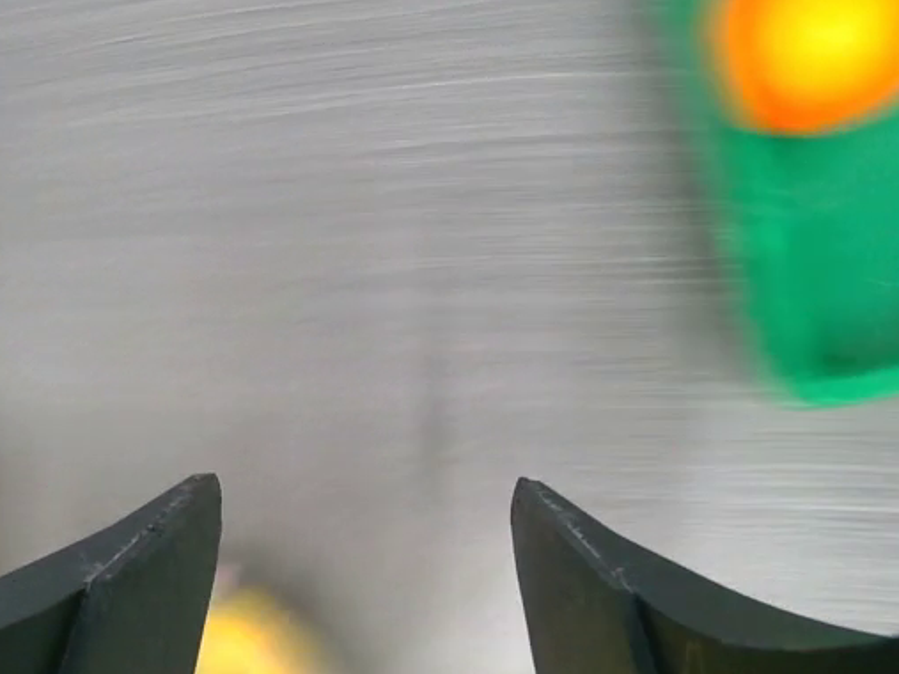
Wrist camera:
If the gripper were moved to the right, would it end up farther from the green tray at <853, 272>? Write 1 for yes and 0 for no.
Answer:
0
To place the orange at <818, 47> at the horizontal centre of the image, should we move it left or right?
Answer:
left
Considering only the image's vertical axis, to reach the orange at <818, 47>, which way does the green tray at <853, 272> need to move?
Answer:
up
